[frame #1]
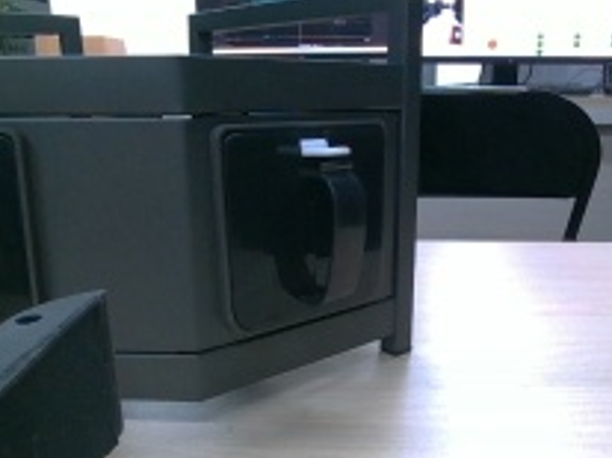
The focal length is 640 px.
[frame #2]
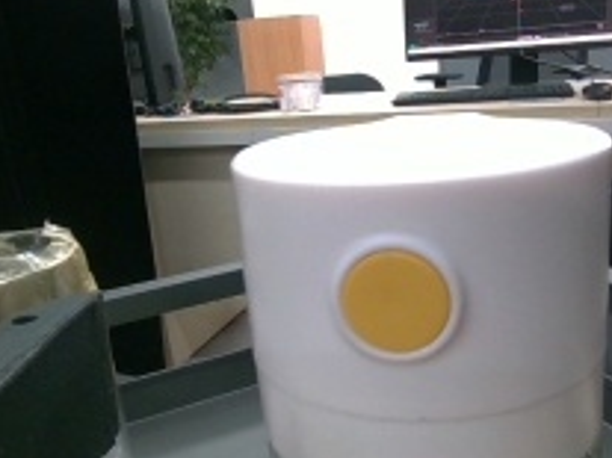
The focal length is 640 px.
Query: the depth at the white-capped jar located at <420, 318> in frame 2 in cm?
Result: 9.1
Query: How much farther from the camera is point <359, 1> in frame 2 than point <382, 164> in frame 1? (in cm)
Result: 379.4
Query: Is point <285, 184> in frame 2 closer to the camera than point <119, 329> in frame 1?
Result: yes
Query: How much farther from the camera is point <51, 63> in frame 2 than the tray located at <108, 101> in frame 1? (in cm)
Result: 124.5
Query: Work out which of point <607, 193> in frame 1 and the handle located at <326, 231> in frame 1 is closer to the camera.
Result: handle located at <326, 231> in frame 1
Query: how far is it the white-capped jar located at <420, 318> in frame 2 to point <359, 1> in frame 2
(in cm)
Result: 418.3
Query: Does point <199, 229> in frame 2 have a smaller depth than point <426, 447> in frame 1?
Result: no
